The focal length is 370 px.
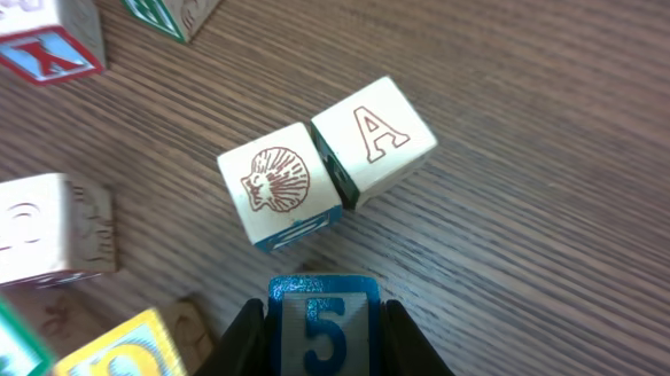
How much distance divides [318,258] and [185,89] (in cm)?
9.0

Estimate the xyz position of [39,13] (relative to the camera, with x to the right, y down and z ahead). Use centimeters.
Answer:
(-10.3, -6.1, 12.8)

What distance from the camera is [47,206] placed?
11.2 centimetres

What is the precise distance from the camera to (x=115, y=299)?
134 mm

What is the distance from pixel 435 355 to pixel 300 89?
0.394 feet

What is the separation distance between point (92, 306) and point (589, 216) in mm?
191

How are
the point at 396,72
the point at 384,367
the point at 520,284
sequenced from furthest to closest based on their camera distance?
1. the point at 396,72
2. the point at 520,284
3. the point at 384,367

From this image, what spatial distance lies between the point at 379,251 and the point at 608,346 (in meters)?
0.090

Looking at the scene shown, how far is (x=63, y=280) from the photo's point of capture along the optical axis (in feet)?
0.409

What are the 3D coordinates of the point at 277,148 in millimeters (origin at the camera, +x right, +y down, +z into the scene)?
(-18, -13, 118)

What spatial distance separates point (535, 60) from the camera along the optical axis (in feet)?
0.535

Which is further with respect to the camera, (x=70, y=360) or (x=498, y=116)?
(x=498, y=116)

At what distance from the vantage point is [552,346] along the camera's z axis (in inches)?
5.28

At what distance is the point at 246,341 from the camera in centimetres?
7.0

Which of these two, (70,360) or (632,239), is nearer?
(70,360)

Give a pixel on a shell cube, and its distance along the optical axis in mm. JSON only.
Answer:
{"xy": [278, 186], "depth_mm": 115}

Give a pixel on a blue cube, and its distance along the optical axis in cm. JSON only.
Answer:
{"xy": [324, 322], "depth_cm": 8.6}

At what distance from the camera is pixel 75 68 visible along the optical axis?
14.9 cm

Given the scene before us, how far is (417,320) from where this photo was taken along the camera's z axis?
13.5cm
